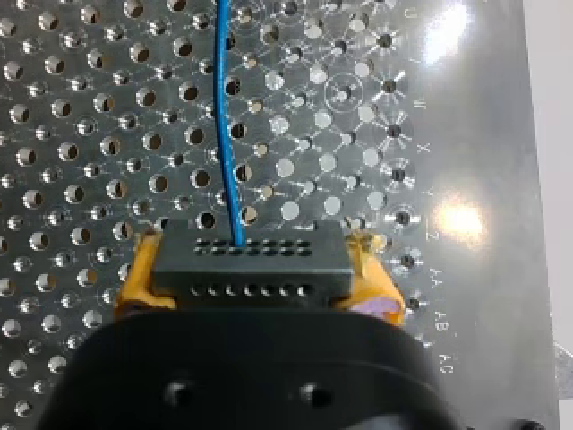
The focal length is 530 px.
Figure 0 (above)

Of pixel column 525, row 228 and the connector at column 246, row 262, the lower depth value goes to the connector at column 246, row 262.
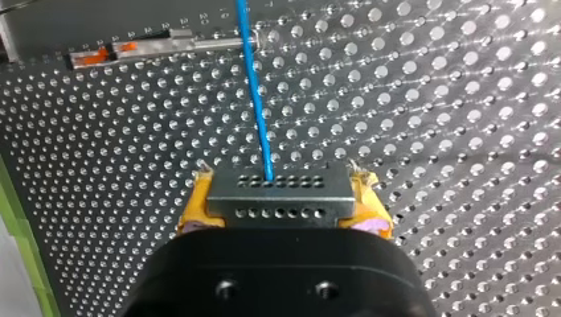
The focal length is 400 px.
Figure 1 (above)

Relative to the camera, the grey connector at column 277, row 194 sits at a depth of 5 in.
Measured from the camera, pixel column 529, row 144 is 11 in away.
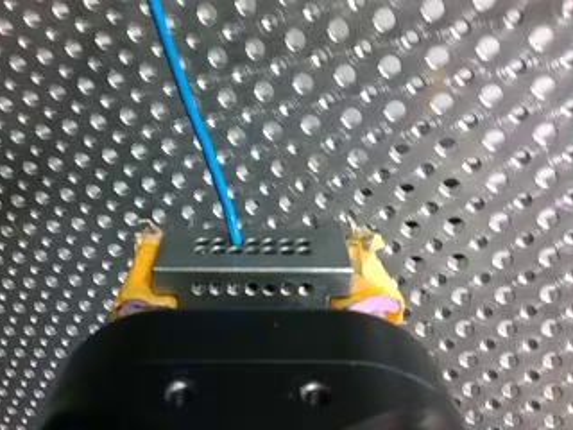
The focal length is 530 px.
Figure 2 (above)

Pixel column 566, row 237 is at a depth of 10 in.
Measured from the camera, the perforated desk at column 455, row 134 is 10 in away.
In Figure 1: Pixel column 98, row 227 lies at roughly 19 in from the camera.
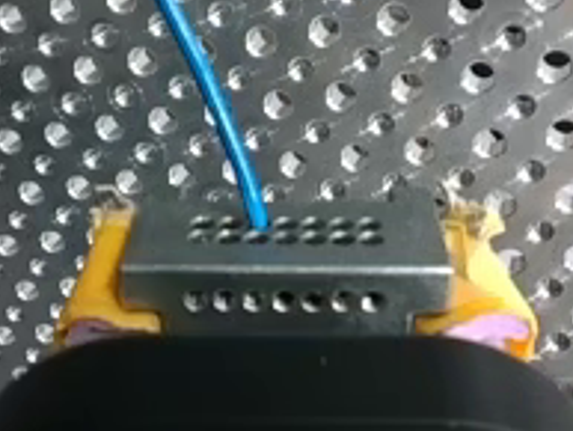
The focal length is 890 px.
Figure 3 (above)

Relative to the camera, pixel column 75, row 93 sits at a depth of 11 in.
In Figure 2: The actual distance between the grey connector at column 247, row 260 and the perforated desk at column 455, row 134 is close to 6 in.
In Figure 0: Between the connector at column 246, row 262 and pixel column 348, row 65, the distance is 6 in.
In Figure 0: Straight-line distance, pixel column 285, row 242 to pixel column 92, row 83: 7 in.
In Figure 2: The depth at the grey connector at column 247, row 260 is 5 in.
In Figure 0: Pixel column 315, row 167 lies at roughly 10 in from the camera.
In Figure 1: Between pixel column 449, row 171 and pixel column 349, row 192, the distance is 8 in.
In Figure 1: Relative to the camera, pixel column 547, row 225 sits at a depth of 11 in.
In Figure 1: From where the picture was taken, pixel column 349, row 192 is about 5 in away.
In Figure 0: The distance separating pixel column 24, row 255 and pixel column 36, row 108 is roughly 3 in.
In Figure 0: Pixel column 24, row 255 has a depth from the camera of 10 in.
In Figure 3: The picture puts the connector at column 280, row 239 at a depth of 5 in.
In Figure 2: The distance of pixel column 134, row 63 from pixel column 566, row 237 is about 9 in.
